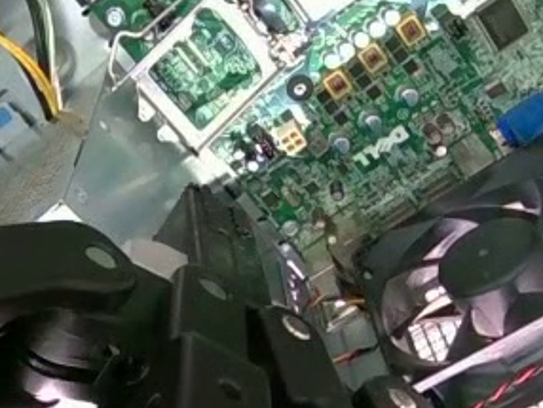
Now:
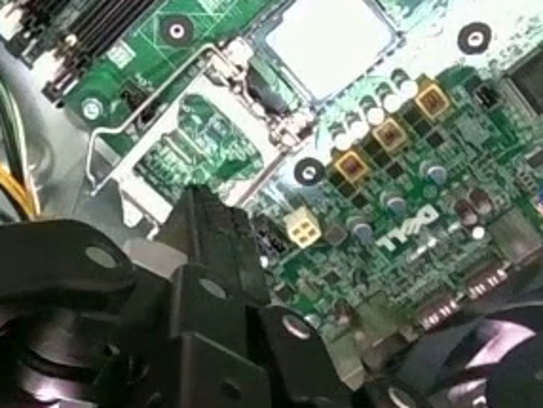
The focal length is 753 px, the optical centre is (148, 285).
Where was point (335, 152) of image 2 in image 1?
[324, 71]
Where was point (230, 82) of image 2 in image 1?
[239, 0]
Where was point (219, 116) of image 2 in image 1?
[226, 31]
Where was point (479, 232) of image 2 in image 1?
[442, 151]
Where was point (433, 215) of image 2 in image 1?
[404, 135]
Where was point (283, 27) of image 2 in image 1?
out of view
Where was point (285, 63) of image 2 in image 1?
out of view
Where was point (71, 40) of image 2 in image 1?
out of view
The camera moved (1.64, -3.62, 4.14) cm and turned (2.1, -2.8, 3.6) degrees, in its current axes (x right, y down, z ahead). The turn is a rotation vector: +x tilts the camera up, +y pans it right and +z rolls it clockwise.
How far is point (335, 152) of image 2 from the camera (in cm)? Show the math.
Match in image 1: (324, 71)
Lens distortion: small
Corrected for the turn = (324, 71) rotated by (-2.1, 2.8, -3.6) degrees = (348, 86)
Shift in y = 86 - 152 = -66 px
Pixels from centre = 86 - 285 = -199 px
Depth = (focal length * move down - pixels from centre * move ahead) / shift = (753 * (-3.62) - (-199) * 4.14) / (-66) = (-2725.86 - (-823.86)) / (-66) = -1902 / (-66) = 28.8 cm
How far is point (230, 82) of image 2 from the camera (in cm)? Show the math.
Match in image 1: (239, 0)
Lens distortion: small
Corrected for the turn = (239, 0) rotated by (-2.1, 2.8, -3.6) degrees = (258, 23)
Shift in y = 23 - 82 = -59 px
Pixels from centre = 23 - 285 = -262 px
Depth = (focal length * move down - pixels from centre * move ahead) / shift = (753 * (-3.62) - (-262) * 4.14) / (-59) = (-2725.86 - (-1084.68)) / (-59) = -1641.18 / (-59) = 27.8 cm
